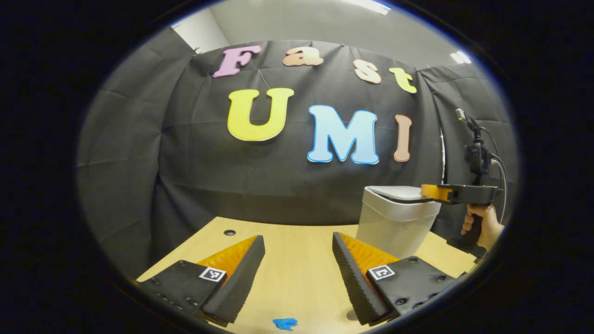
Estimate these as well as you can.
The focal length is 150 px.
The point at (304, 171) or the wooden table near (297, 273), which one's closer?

wooden table near (297, 273)

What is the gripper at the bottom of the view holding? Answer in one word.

Nothing

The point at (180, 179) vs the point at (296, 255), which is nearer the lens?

point at (296, 255)

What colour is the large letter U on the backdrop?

The letter U is yellow.

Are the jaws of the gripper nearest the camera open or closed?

The jaws are open.

